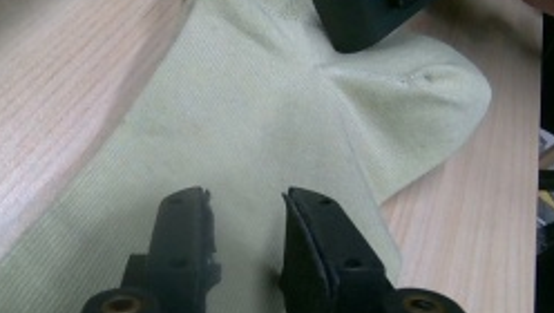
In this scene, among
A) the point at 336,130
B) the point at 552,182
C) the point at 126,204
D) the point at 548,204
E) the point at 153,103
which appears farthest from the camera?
the point at 548,204

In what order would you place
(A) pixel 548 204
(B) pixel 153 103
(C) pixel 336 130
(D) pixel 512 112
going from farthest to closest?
1. (A) pixel 548 204
2. (D) pixel 512 112
3. (C) pixel 336 130
4. (B) pixel 153 103

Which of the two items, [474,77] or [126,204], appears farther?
[474,77]

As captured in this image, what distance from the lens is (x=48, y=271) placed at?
0.292ft

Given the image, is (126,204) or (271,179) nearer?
(126,204)

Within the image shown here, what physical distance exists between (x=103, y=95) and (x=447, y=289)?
11.3 centimetres

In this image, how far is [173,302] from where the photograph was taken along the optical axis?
68 millimetres

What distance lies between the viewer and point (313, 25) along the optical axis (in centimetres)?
16.2

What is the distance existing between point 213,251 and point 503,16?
23.2cm

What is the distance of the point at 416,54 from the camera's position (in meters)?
0.17

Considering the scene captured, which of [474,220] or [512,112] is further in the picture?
[512,112]

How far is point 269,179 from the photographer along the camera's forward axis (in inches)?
4.58

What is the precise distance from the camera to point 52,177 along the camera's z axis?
103 mm

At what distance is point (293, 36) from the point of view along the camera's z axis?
0.15 m

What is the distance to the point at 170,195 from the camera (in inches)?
3.66

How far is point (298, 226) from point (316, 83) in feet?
0.22

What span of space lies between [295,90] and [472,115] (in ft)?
0.20

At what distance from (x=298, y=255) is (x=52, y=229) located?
0.05 meters

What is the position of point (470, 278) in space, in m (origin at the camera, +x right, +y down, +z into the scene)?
(0.058, 0.038, 0.157)

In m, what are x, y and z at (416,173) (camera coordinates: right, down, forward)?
(0.043, 0.006, 0.162)

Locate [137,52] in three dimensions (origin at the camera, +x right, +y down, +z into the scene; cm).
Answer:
(-4.0, -2.9, 13.5)

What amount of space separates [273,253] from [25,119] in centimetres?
6.5

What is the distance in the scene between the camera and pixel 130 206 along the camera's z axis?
0.304 ft
